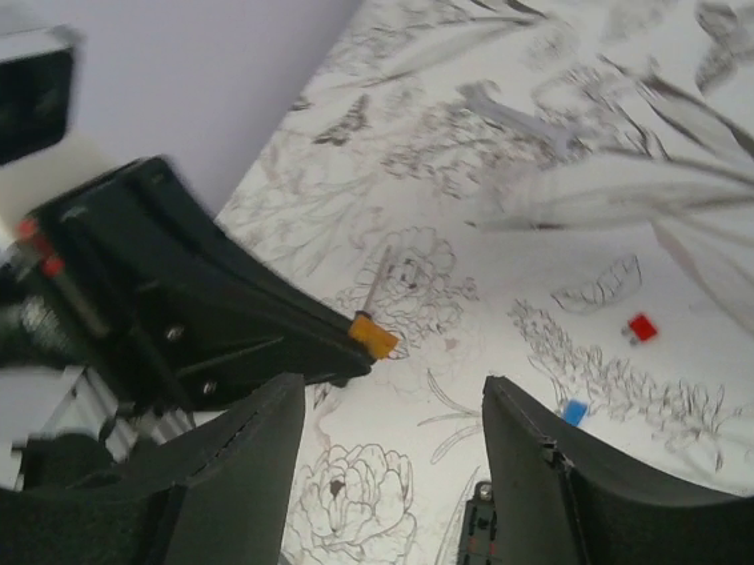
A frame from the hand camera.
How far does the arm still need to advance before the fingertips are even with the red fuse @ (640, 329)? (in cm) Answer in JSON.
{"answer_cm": 14.4}

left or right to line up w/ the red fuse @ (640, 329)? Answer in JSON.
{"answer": "right"}

